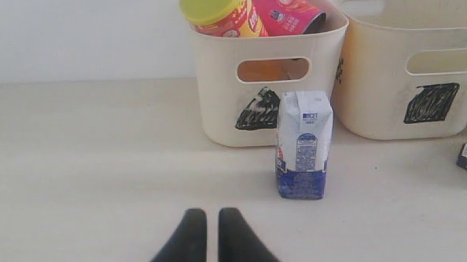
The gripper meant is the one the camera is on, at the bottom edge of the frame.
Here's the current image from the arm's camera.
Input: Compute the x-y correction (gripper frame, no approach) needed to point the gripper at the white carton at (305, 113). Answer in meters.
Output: Right by 0.080 m, then down by 0.022 m.
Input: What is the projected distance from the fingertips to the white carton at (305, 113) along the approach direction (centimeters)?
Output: Approximately 23.4 cm.
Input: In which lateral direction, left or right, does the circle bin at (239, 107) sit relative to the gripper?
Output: Right.
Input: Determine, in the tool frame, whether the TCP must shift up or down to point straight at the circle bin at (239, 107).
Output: Down.
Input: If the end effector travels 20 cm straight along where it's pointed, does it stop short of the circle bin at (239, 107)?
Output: Yes.
